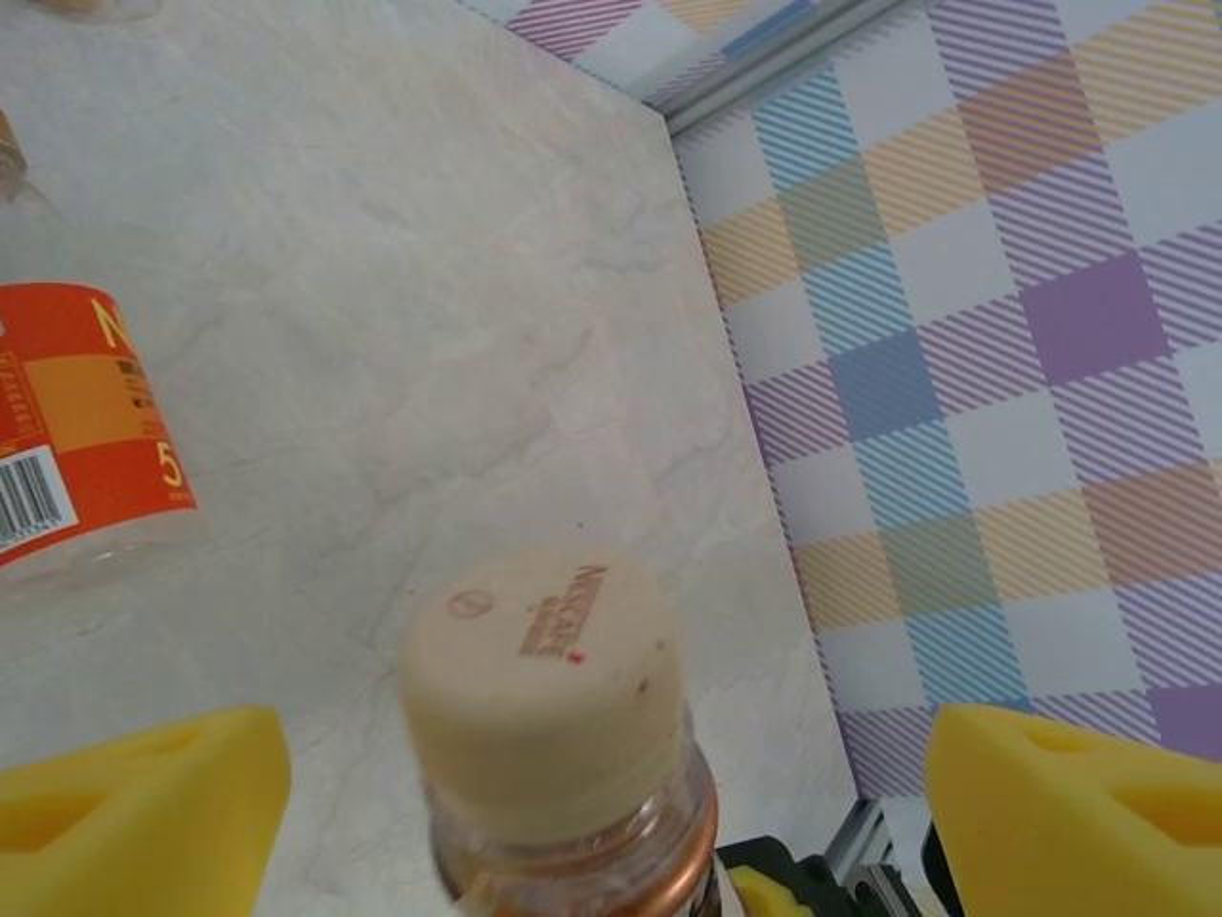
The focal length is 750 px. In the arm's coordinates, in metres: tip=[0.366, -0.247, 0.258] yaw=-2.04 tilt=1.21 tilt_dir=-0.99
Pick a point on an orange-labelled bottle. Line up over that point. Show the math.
Orange-labelled bottle: pixel (77, 423)
Going straight down, the gripper lands: left of the picture
Error right in the picture ≈ -0.026 m, ignoring height (the point only appears right of the landing spot because of the viewpoint)
Error up in the picture ≈ 0.099 m
Picture right, in the arm's axes = (cos(yaw), sin(yaw)) = (cos(-2.04), sin(-2.04)) = (-0.452, -0.892)
Picture up, in the arm's axes = (-sin(yaw), cos(yaw)) = (0.892, -0.452)
Move = error right * picture right + error up * picture up = -0.026 * (-0.452, -0.892) + 0.099 * (0.892, -0.452) = (0.100, -0.022) m
New position = tip + move = (0.366, -0.247) + (0.100, -0.022) = (0.466, -0.269) m
Length of the move = sqrt(0.100^2 + (-0.022)^2) = 0.102 m
Lined up to begin with (within 0.02 m)? 0.102 >= 0.02, so no
